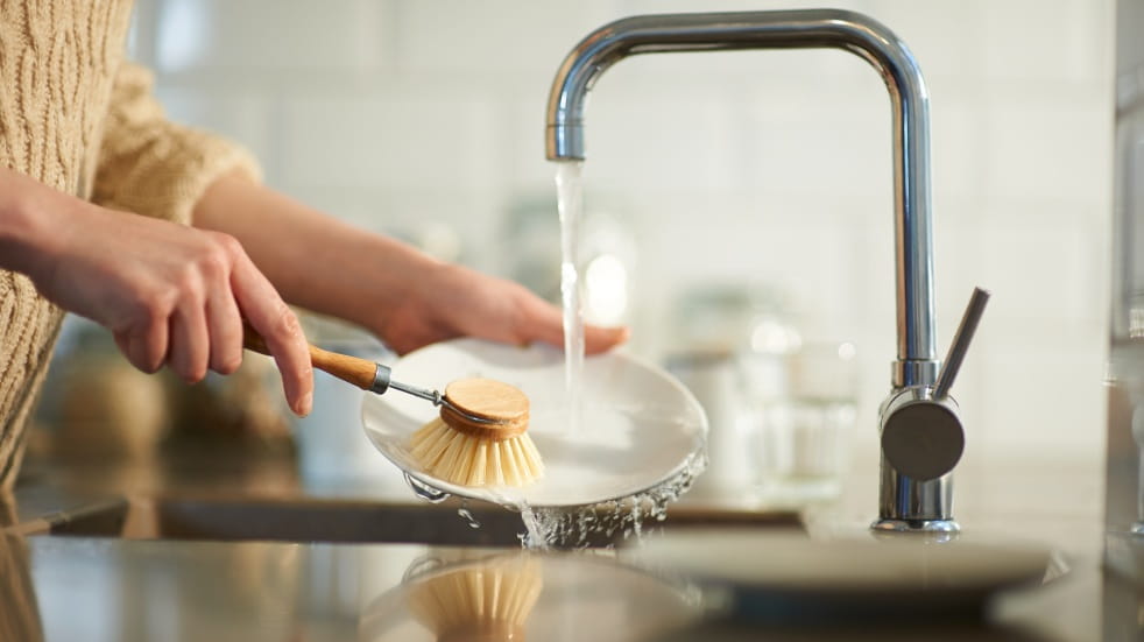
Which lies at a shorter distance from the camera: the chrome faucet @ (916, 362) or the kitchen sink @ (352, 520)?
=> the chrome faucet
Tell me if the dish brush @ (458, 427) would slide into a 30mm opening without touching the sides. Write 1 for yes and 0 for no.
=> 0
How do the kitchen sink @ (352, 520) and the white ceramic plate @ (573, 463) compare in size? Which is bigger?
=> the kitchen sink
